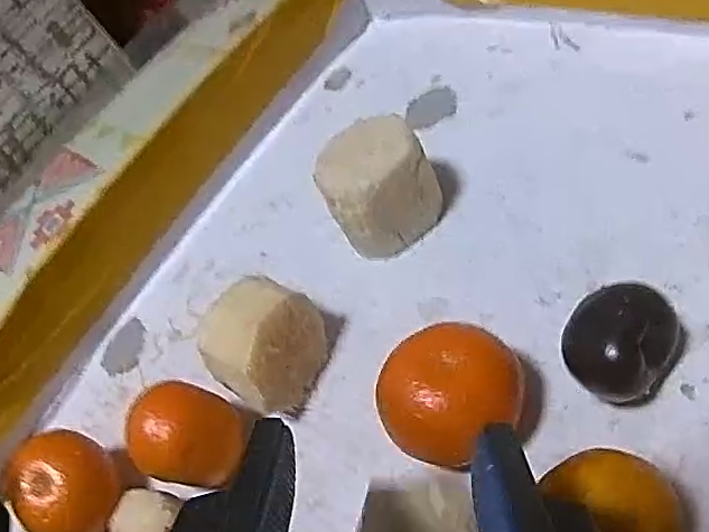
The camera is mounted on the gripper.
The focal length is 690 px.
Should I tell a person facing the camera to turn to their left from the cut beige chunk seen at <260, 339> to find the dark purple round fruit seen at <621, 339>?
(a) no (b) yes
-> b
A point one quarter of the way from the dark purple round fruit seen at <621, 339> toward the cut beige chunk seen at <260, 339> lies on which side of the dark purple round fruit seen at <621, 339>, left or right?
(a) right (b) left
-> b
